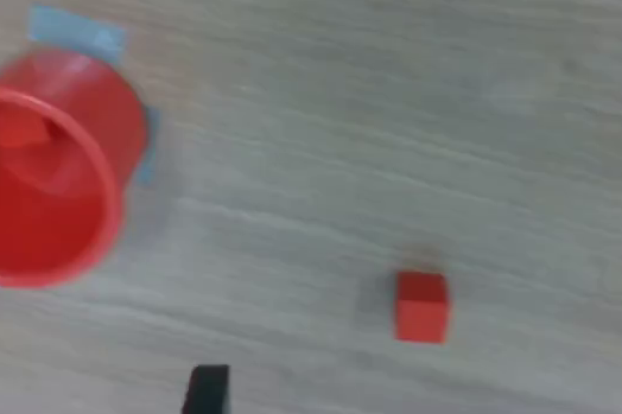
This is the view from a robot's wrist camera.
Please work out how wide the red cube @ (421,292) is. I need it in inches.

1.0in

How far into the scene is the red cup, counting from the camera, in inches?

14.3in

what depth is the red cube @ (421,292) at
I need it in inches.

14.5in

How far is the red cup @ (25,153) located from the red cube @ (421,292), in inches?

8.3in

